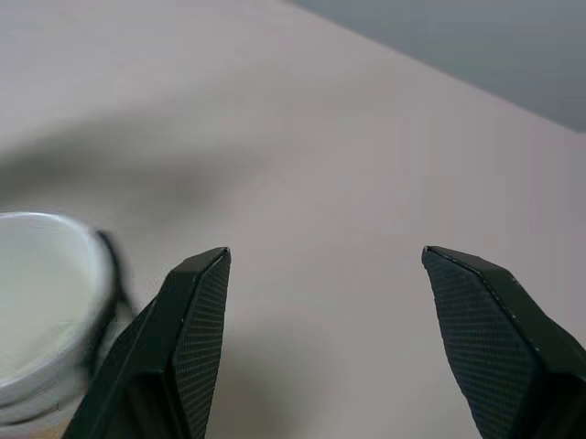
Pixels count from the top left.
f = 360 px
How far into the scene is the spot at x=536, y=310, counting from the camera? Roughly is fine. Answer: 7 cm
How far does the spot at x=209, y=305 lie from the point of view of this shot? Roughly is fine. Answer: 8 cm
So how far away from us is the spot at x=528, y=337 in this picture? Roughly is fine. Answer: 6 cm
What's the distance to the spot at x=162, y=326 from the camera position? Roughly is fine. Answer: 6 cm
